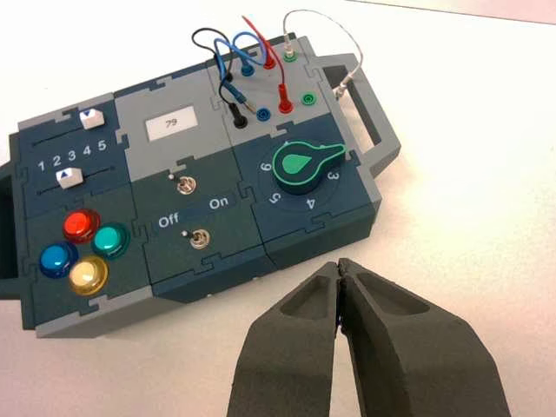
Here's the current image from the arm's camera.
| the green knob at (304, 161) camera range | 31.3 centimetres |
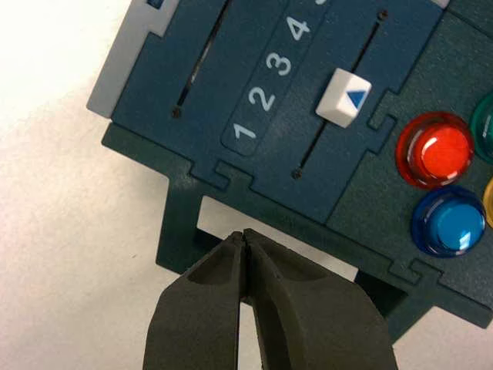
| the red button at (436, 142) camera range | 13.6 centimetres |
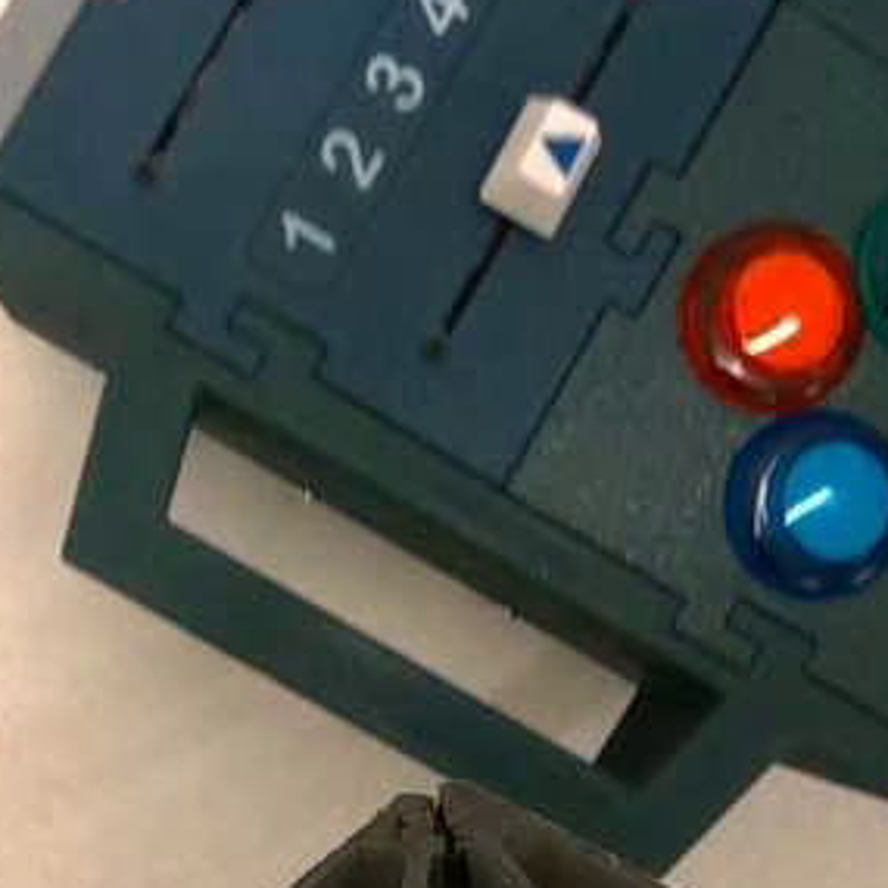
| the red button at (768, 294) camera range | 22.8 centimetres |
